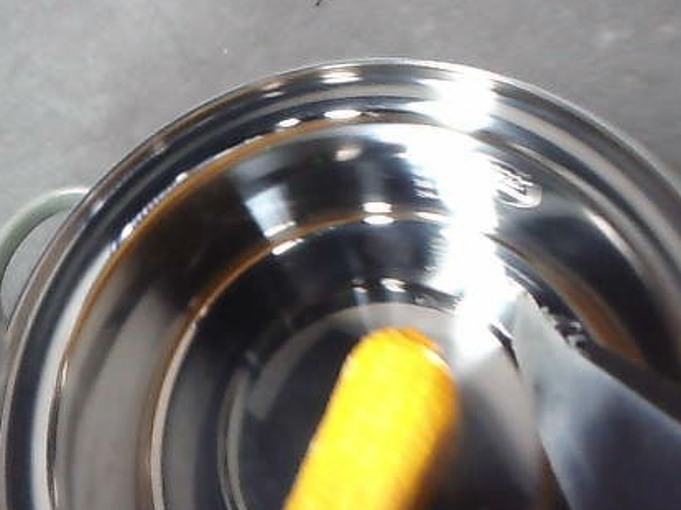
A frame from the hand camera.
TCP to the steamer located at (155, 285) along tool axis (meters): 0.15
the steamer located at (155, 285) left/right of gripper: left
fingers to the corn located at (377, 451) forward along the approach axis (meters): 0.08
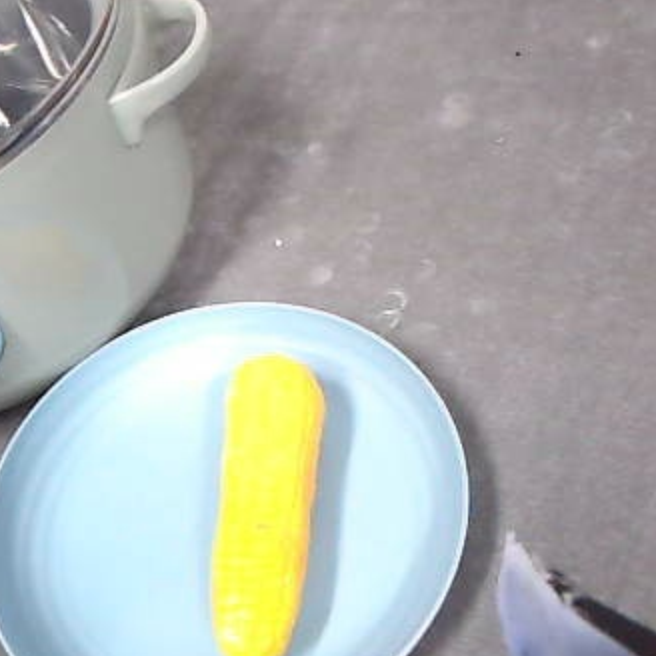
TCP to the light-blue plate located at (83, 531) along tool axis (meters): 0.23
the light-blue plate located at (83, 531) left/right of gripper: left
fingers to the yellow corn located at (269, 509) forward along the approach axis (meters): 0.19
